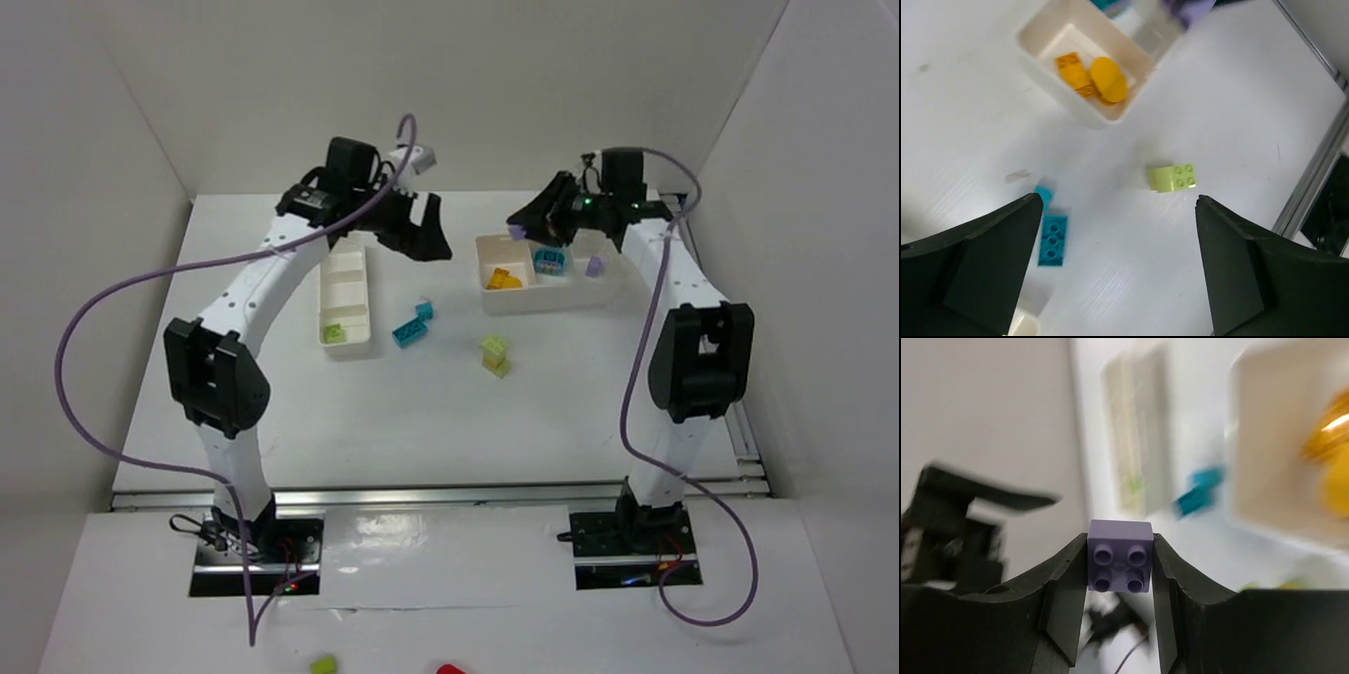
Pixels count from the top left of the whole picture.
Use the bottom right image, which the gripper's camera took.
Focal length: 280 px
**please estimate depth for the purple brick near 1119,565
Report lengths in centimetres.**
Estimated at 13.5 centimetres.

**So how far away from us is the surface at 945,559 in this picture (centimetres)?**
About 26.6 centimetres from the camera.

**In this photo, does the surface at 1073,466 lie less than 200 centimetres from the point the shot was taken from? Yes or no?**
Yes.

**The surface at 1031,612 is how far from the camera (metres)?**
Looks like 0.063 metres.

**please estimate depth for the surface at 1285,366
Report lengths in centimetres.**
Around 22.8 centimetres.

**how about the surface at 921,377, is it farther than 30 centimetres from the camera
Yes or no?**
Yes.

